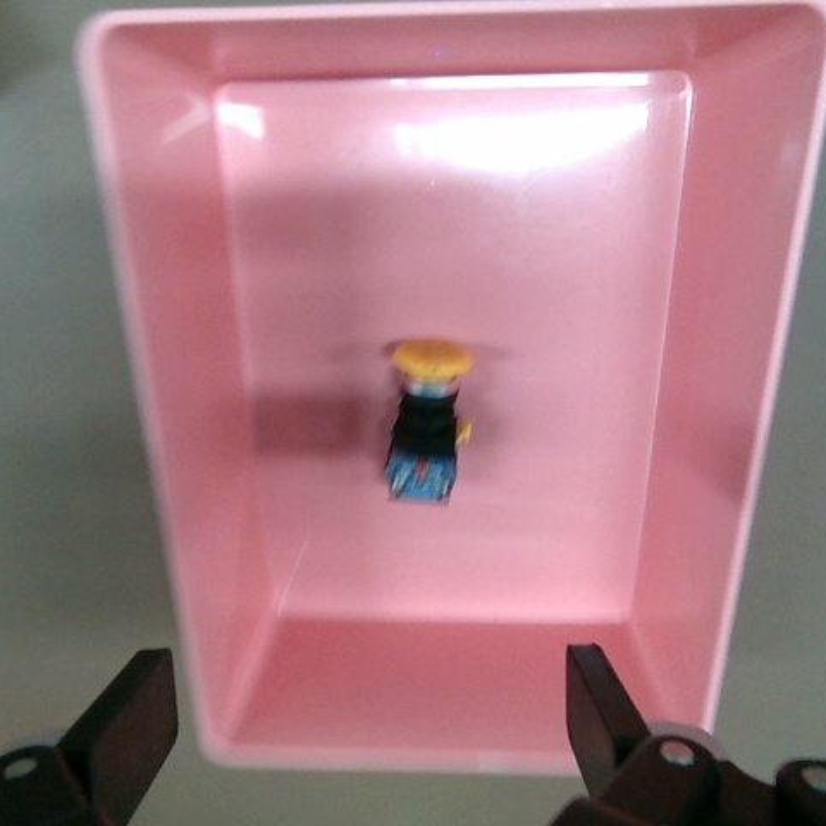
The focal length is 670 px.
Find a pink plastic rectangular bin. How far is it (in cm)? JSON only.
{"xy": [561, 188], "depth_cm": 31.3}
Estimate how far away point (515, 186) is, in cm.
31.5
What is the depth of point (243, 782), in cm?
47.4
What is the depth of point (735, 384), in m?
0.253
